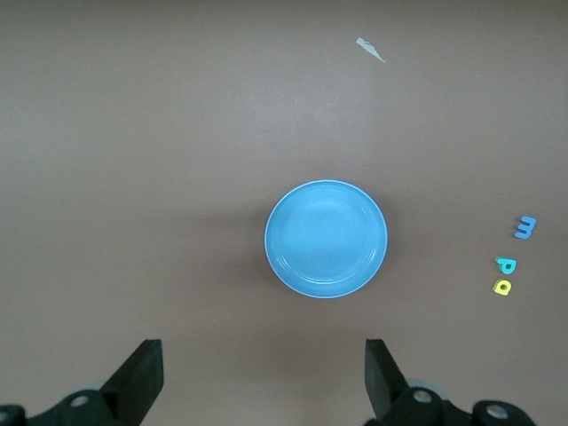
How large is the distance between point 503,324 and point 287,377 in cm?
39.5

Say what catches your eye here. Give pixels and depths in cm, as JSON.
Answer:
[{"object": "blue plate", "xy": [326, 238], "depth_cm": 57.2}]

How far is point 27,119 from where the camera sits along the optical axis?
55.7 cm

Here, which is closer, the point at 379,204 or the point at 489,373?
the point at 379,204

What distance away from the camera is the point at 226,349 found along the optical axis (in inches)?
24.47

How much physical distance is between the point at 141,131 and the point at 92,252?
22.9cm

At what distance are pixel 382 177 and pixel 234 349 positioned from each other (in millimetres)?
397

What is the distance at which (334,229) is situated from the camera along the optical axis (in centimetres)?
56.9

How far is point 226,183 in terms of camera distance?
56.6 cm

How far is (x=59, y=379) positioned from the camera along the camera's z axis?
0.65m

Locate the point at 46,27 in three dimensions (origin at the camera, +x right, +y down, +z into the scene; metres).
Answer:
(-0.373, -0.295, 0.531)

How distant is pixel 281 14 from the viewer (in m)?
0.52

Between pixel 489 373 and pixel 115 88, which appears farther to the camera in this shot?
pixel 489 373

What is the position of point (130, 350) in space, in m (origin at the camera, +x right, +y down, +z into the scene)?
(-0.289, 0.245, 0.629)

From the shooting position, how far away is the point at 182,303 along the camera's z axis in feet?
1.99

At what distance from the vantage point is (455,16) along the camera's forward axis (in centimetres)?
50.9

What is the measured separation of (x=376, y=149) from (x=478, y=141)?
16.1 centimetres
